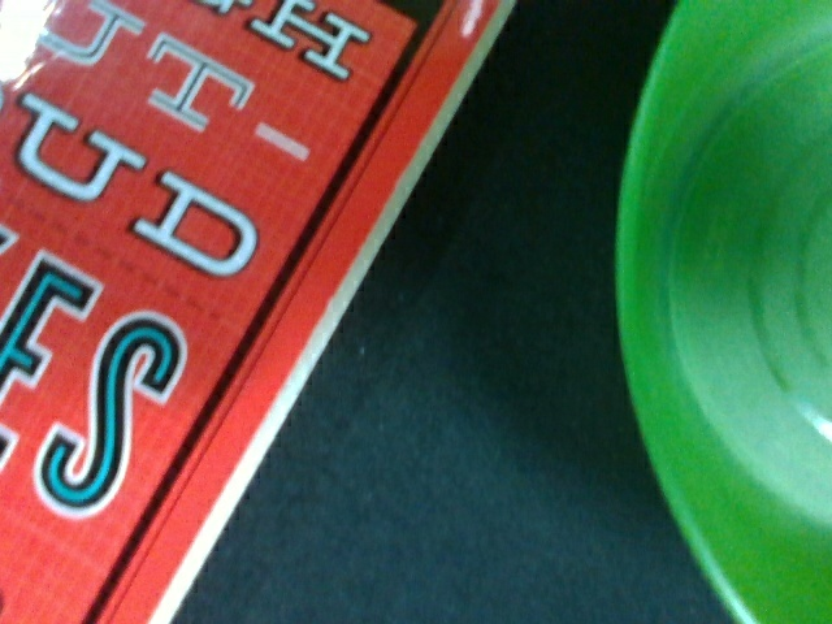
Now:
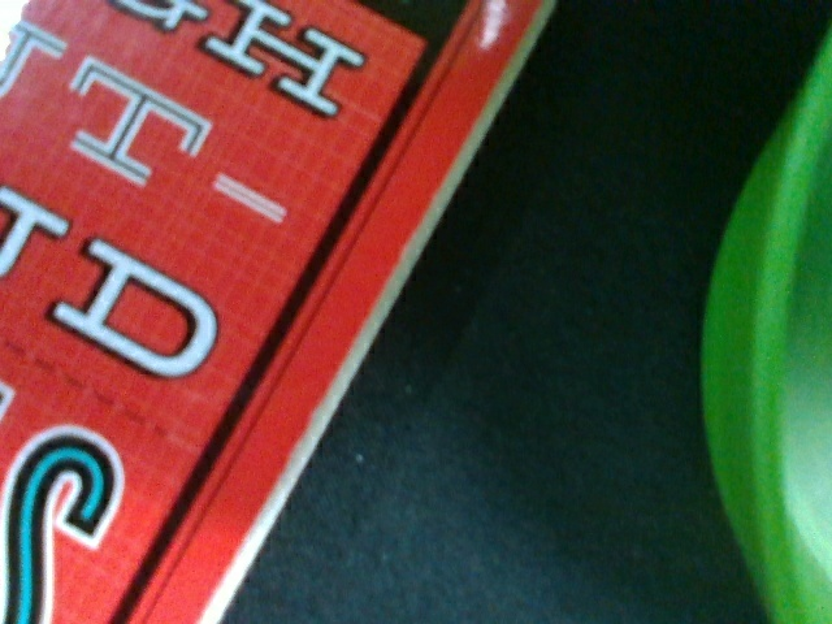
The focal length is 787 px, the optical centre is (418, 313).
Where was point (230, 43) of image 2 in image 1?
[269, 24]
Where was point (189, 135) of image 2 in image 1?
[237, 93]
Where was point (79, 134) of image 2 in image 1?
[154, 92]
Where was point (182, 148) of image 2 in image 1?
[232, 103]
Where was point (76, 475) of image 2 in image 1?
[150, 348]
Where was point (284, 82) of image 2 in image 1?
[309, 53]
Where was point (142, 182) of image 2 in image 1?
[201, 129]
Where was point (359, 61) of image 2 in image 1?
[366, 38]
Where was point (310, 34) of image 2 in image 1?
[329, 17]
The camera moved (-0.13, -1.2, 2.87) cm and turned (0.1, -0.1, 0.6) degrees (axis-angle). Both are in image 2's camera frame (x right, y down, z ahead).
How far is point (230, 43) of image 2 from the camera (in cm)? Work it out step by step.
In image 1: (269, 24)
Lens distortion: small
With the camera's turn undone = (269, 24) rotated by (-0.1, 0.1, -0.6) degrees = (268, 27)
Shift in x = 268 - 230 = 38 px
Pixels from centre = 268 - 418 = -150 px
Depth = (focal length × move right - pixels from centre × move ahead) / shift = (787 × (-0.13) - (-150) × 2.87) / 38 = (-102.31 - (-430.5)) / 38 = 328.19 / 38 = 8.6 cm
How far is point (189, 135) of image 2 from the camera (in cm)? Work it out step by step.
In image 1: (237, 93)
Lens distortion: small
With the camera's turn undone = (237, 93) rotated by (-0.1, 0.1, -0.6) degrees = (236, 96)
Shift in x = 236 - 189 = 47 px
Pixels from centre = 236 - 418 = -182 px
Depth = (focal length × move right - pixels from centre × move ahead) / shift = (787 × (-0.13) - (-182) × 2.87) / 47 = (-102.31 - (-522.34)) / 47 = 420.03 / 47 = 8.9 cm
